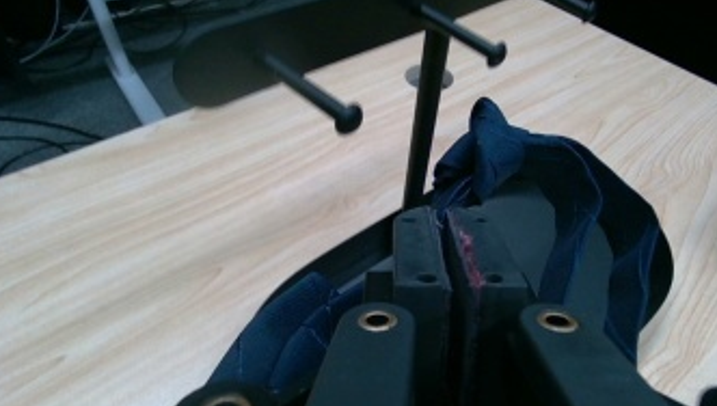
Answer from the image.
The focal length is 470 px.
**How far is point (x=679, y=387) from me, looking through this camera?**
0.260 meters

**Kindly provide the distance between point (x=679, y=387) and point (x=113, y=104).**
1.614 meters

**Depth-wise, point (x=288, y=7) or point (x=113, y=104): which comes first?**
point (x=288, y=7)

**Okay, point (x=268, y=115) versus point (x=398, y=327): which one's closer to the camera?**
point (x=398, y=327)

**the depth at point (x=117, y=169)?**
0.382 meters

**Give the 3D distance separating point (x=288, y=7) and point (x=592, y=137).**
0.366 meters

